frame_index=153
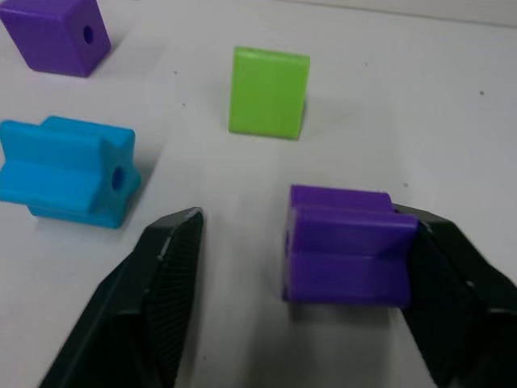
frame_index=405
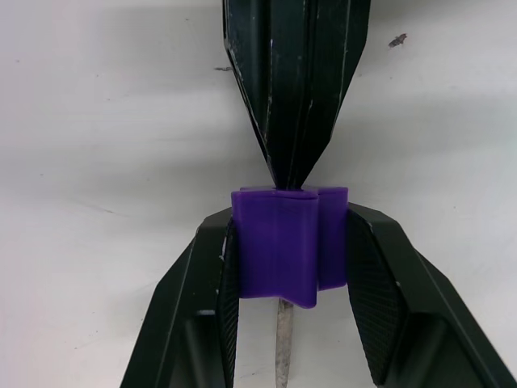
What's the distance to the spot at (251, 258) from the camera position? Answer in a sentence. The distance between the camera and the spot at (251, 258) comes out to 8.4 centimetres.
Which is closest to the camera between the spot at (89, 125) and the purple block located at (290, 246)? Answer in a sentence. Between the purple block located at (290, 246) and the spot at (89, 125), the nearer to the camera turns out to be the purple block located at (290, 246).
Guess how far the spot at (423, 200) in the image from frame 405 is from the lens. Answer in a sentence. The spot at (423, 200) in the image from frame 405 lies at roughly 11.5 centimetres from the camera.
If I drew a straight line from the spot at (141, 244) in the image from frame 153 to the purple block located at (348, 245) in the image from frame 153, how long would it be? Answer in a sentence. As the crow flies, the spot at (141, 244) in the image from frame 153 to the purple block located at (348, 245) in the image from frame 153 is 5.1 centimetres.
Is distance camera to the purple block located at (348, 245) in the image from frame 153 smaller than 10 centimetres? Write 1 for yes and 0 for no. 1
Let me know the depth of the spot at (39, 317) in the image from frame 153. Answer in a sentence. From the lens, the spot at (39, 317) in the image from frame 153 is about 8.5 centimetres away.
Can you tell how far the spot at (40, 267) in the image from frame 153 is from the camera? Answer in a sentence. The estimated depth of the spot at (40, 267) in the image from frame 153 from the camera is 9.3 centimetres.
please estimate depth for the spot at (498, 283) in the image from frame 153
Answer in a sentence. Along the camera's viewing axis, the spot at (498, 283) in the image from frame 153 is 6.1 centimetres out.
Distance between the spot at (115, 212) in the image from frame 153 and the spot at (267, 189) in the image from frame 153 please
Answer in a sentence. Between the spot at (115, 212) in the image from frame 153 and the spot at (267, 189) in the image from frame 153, the distance is 5.1 centimetres.
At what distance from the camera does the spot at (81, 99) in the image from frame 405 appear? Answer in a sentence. The distance from the camera to the spot at (81, 99) in the image from frame 405 is 10.2 centimetres.
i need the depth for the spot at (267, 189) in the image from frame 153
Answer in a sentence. By my estimate, the spot at (267, 189) in the image from frame 153 is 11.4 centimetres from the camera.
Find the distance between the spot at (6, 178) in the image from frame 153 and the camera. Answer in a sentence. The spot at (6, 178) in the image from frame 153 is at a depth of 8.4 centimetres.
